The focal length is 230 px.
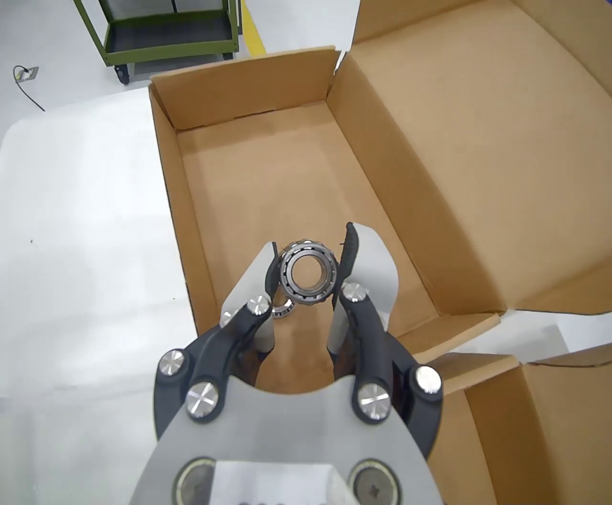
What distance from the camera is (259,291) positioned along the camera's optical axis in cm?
9.5

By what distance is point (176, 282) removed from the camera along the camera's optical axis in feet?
0.715

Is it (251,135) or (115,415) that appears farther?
(251,135)

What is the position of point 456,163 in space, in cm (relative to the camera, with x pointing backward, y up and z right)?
(-19.1, 7.0, 13.7)

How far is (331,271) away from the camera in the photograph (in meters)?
0.121

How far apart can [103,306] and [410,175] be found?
1.025 feet

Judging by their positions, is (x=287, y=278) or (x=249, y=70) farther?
(x=249, y=70)

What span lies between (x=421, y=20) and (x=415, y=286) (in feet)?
0.968

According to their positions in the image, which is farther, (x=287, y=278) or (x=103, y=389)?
(x=103, y=389)

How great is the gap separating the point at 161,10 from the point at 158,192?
1.485 meters

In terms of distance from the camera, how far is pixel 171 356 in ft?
0.235

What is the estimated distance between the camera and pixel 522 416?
5.48 inches

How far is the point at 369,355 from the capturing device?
67 mm

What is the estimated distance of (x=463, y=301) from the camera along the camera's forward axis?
187 mm

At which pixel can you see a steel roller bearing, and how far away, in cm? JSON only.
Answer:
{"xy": [308, 273], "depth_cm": 21.5}

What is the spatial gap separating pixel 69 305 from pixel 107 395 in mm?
92

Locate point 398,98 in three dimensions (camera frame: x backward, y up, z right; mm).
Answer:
(-218, 144, 98)

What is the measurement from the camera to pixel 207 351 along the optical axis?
7.0 centimetres
